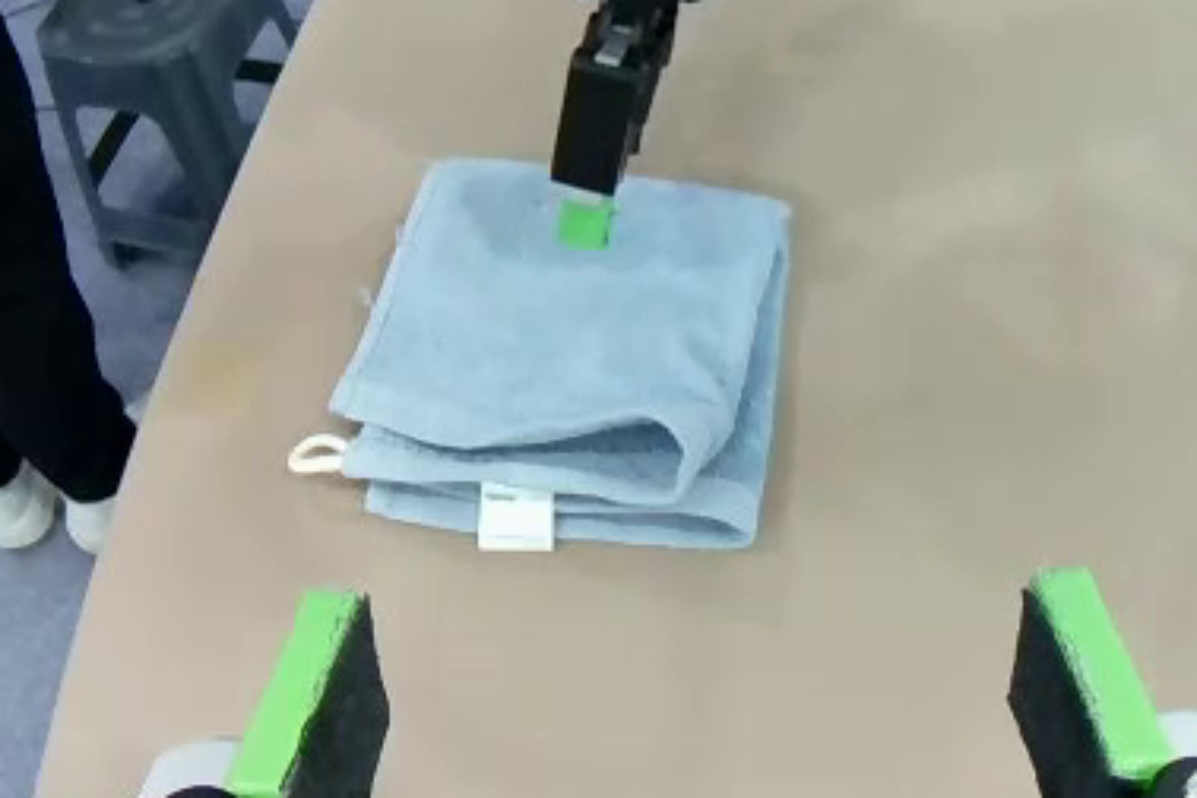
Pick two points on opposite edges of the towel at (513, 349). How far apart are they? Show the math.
Actual size ≈ 19.1 cm
Endpoints: (366, 332), (778, 381)
Apparent size = √((778 − 366)² + (381 − 332)²) = 415 px
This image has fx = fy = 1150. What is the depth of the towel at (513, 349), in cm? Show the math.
Depth = focal length × actual size ÷ apparent size = 1150 × 19.1 ÷ 415 = 52.9 cm
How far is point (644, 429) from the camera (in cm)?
50.6
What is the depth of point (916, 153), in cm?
60.0
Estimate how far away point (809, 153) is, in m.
0.595
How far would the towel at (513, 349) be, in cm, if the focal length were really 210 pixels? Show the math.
Depth = focal length × actual size ÷ apparent size = 210 × 19.1 ÷ 415 = 9.7 cm
